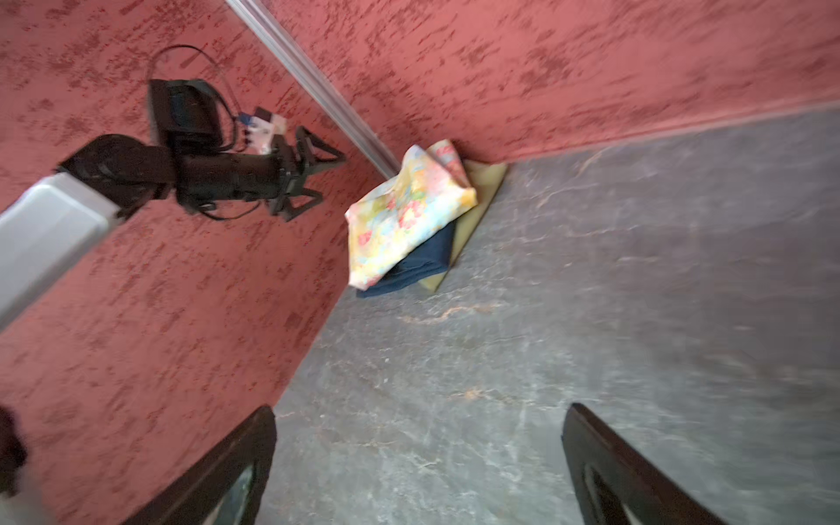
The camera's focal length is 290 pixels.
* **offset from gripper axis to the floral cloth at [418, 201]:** 0.002 m to the right, then 0.039 m down
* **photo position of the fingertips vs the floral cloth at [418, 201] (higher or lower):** lower
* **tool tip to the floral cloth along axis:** 0.366 m
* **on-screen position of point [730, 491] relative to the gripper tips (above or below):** below
